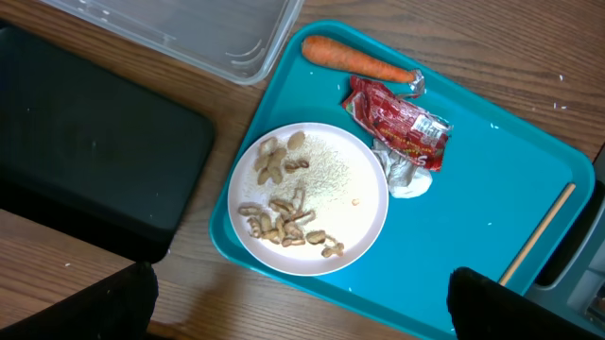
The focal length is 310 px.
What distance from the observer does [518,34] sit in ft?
1.146

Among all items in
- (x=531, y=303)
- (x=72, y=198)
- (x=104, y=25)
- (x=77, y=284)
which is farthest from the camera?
(x=77, y=284)

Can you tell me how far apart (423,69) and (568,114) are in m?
0.198

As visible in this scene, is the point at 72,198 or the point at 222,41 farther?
the point at 72,198

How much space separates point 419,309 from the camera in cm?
41.8

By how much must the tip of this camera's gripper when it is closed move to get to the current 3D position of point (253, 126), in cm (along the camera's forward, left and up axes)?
(24.7, 5.4, 8.3)

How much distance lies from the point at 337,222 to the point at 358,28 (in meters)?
0.225

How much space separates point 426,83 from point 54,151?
0.438 m

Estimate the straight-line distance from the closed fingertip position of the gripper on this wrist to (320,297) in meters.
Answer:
0.326

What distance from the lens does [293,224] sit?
0.371 meters

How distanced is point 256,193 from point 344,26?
20.8cm

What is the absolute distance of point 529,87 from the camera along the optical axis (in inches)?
14.26

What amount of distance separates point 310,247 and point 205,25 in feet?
0.929

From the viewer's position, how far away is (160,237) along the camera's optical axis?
37.9 centimetres

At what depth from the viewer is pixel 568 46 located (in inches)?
13.94

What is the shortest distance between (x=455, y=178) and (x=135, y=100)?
390 mm

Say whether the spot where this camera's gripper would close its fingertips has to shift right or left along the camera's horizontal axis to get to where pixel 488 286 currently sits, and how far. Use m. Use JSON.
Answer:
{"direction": "right", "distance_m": 0.048}

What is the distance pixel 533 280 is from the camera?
0.397 metres

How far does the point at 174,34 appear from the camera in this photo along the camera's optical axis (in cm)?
33.2

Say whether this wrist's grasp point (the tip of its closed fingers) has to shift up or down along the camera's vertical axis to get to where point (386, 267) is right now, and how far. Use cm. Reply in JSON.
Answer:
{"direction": "down", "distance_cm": 9.4}

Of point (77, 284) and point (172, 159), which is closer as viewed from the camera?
point (172, 159)

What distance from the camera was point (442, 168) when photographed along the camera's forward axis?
377 millimetres

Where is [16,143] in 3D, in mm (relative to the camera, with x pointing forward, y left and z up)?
(349, 330, 32)

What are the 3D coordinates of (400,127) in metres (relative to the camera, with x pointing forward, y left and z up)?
(0.347, -0.110, 0.049)

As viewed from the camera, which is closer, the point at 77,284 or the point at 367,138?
the point at 367,138

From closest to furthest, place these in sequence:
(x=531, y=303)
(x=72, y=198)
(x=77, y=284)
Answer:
1. (x=531, y=303)
2. (x=72, y=198)
3. (x=77, y=284)

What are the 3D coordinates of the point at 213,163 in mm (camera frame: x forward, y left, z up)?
(365, 107, 8)
